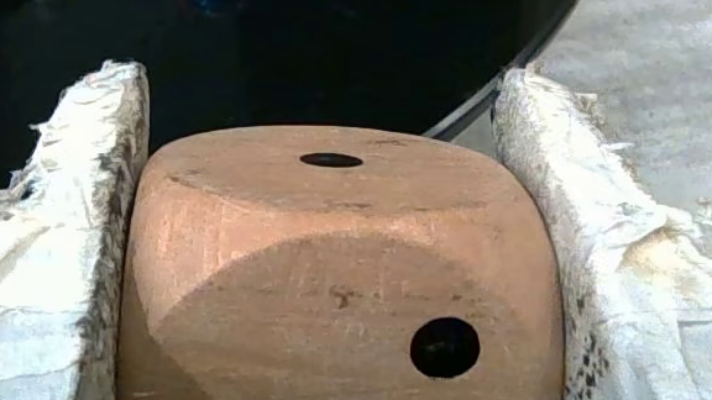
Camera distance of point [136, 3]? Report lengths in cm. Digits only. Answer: 48.5
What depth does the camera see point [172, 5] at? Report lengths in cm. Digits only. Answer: 48.2
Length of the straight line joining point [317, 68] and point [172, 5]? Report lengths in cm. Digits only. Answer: 11.1
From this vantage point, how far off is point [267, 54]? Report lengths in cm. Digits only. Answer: 45.4
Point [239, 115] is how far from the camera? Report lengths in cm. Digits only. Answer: 42.3
